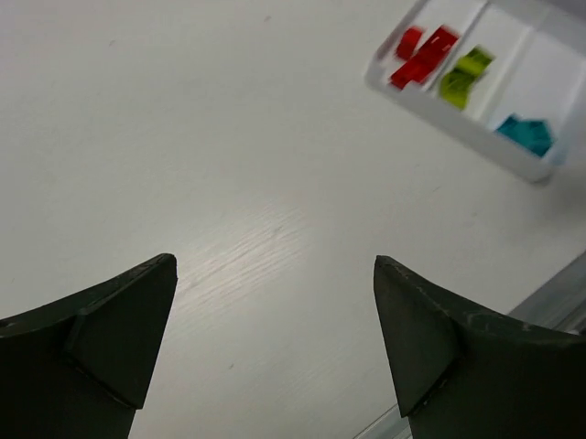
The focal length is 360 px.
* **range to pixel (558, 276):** 16.0 inches.
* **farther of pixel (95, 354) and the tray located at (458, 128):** The tray located at (458, 128).
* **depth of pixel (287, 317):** 14.1 inches.
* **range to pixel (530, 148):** 16.6 inches.
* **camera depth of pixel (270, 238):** 15.2 inches.
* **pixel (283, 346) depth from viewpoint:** 13.8 inches.
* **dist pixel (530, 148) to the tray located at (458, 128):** 3.3 inches.
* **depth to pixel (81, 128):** 16.0 inches.
